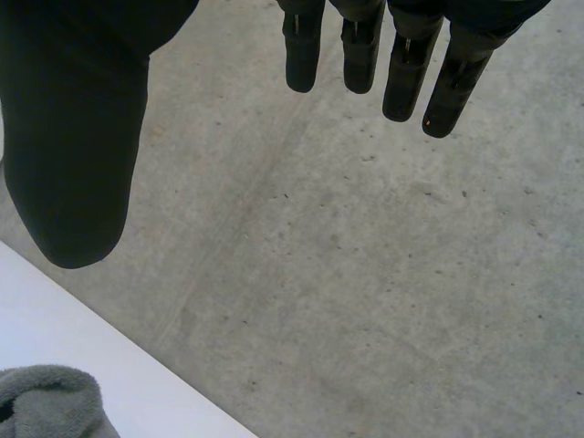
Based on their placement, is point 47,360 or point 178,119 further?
point 178,119

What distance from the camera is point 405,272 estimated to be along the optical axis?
2.178 ft

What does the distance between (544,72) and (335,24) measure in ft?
1.337

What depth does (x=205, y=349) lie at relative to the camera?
720mm

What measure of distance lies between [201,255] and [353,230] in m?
0.314

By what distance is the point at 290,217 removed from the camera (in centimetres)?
71.6

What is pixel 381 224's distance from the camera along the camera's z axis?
2.236 feet

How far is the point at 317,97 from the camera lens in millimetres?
733

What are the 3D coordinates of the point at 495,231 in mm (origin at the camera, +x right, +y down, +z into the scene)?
(370, 28, 642)

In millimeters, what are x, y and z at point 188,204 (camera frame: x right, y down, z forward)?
(-212, -24, 760)

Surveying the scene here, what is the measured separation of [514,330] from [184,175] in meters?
0.693

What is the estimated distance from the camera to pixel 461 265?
0.647m

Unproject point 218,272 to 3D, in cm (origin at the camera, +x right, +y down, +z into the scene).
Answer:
(-14.3, 11.5, 73.2)

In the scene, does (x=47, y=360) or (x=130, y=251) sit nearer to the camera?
(x=47, y=360)

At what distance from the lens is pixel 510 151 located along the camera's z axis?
65.2cm

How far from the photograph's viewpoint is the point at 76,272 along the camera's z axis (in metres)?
0.792

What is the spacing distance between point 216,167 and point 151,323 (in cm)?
35.3

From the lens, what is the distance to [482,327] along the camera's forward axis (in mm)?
628

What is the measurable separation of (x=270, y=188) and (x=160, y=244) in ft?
0.870

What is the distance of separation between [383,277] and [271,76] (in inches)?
18.50
